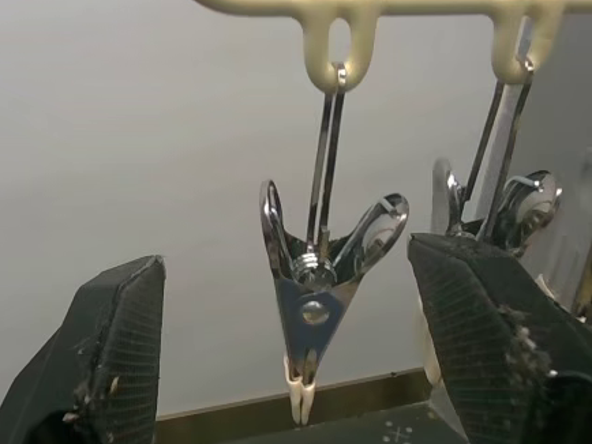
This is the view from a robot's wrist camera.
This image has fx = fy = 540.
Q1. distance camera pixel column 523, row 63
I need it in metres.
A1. 0.18 metres

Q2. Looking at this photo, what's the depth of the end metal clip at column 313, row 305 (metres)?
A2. 0.16 metres

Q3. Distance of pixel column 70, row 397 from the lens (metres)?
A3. 0.06 metres

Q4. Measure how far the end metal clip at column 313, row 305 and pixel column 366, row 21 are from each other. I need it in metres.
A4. 0.08 metres

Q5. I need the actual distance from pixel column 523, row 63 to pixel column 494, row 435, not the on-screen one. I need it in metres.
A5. 0.14 metres

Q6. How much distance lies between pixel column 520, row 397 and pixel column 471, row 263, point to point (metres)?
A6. 0.02 metres

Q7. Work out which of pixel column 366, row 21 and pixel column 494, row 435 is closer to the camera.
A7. pixel column 494, row 435

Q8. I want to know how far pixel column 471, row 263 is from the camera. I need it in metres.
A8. 0.08 metres

